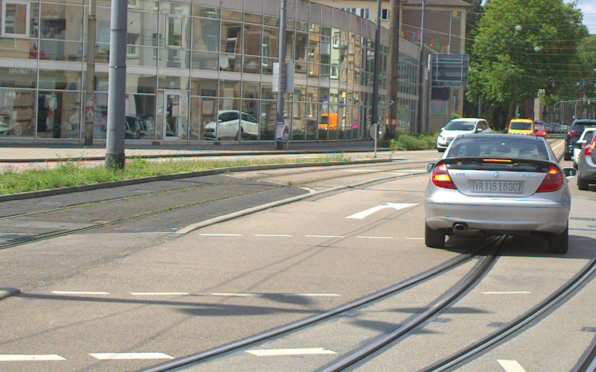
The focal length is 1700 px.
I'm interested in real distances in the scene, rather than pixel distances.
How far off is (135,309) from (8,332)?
168 centimetres

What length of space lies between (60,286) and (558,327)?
4052mm

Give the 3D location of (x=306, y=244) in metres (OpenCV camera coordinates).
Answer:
(0.10, 0.65, 18.85)

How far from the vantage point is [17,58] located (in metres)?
66.0

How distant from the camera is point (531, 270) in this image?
1693 centimetres

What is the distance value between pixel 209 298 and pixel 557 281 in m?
4.02

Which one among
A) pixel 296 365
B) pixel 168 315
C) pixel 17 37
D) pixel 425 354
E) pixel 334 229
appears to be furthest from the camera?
pixel 17 37

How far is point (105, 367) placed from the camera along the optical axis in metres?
9.97

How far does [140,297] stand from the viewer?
13.4 m

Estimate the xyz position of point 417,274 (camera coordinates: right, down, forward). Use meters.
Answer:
(1.14, 0.84, 16.23)

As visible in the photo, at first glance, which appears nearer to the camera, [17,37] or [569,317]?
[569,317]

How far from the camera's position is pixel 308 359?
10.5m

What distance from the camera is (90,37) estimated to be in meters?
70.4

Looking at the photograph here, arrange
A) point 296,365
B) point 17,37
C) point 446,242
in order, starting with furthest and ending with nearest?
point 17,37 > point 446,242 > point 296,365

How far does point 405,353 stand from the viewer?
10.9 meters

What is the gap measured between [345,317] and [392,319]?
0.35 m

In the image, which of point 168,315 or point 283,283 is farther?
point 283,283

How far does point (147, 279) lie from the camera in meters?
14.7

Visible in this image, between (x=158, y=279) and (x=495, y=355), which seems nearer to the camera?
(x=495, y=355)

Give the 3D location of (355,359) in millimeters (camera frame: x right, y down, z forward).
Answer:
(357, 1069, 10546)

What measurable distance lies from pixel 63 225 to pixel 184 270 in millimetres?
5089

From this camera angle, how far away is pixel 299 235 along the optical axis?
1997 centimetres

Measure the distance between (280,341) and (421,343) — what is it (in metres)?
0.94
